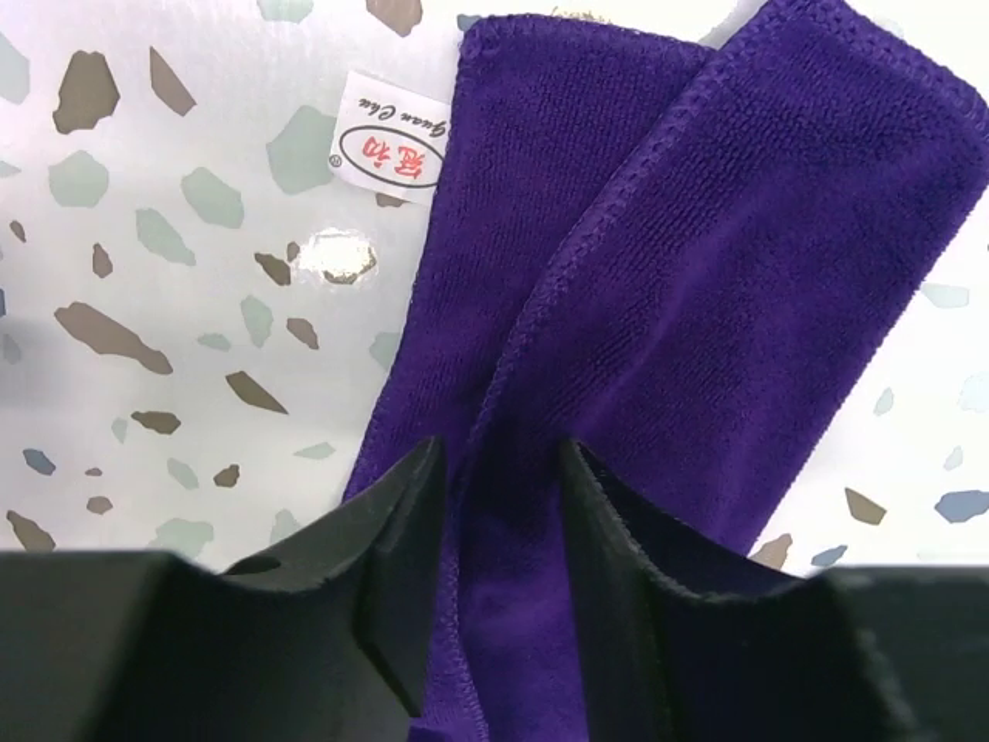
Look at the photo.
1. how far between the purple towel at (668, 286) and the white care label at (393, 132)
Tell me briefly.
Estimated: 2.8 inches.
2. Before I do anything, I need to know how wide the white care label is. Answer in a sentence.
I'd estimate 1.0 inches.
